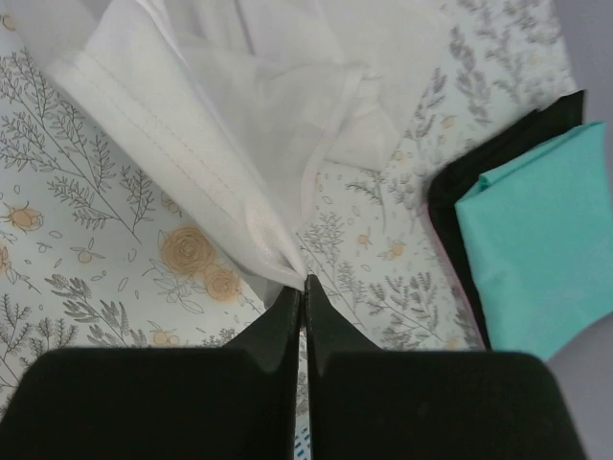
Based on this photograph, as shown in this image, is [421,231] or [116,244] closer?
[116,244]

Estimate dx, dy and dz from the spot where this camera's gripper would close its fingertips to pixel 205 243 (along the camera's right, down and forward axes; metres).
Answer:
(-0.084, -0.011, 0.170)

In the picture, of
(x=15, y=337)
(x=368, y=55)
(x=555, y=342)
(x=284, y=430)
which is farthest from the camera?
(x=555, y=342)

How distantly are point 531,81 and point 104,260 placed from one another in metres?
0.468

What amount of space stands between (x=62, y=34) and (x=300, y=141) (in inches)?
7.40

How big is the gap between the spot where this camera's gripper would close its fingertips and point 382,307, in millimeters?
258

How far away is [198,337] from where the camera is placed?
0.328 metres

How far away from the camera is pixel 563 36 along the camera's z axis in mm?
426

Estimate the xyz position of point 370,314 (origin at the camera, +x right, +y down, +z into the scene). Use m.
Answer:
(0.065, 0.082, 0.385)

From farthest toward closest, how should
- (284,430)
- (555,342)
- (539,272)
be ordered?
(555,342)
(539,272)
(284,430)

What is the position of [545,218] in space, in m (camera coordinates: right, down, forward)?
(0.239, -0.015, 0.374)

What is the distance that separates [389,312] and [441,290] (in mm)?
67

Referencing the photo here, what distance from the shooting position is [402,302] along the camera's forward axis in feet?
1.300

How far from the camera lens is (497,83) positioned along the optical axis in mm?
400

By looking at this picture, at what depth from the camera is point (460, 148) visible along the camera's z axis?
39.5 cm

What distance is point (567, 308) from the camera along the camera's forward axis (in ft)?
1.348

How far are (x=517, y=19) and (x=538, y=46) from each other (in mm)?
41

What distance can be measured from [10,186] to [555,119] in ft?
1.637

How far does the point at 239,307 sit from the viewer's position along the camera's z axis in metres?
0.336

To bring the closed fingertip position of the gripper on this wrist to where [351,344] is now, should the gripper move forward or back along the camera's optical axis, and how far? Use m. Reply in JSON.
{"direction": "back", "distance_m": 0.068}

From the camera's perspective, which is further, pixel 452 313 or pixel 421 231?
pixel 452 313

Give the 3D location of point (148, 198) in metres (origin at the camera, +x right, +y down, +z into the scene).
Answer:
(-0.125, -0.028, 0.298)

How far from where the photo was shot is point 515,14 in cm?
39.6

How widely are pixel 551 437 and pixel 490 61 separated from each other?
1.477 feet

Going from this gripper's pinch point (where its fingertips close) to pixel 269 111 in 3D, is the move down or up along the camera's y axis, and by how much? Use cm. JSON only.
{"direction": "up", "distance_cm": 12.4}

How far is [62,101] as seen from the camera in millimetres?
269

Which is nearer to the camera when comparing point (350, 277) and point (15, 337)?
point (15, 337)
